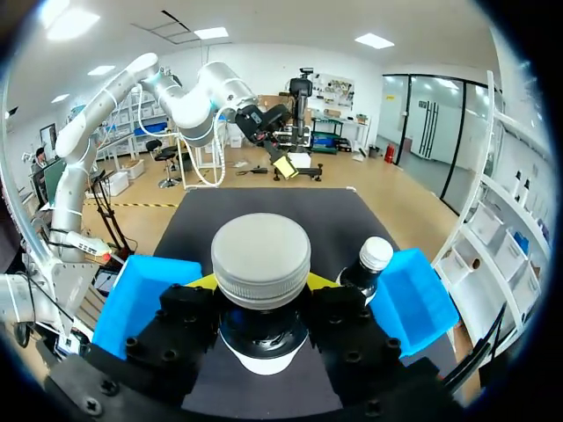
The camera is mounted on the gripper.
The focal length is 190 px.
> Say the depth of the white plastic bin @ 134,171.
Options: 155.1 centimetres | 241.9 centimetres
241.9 centimetres
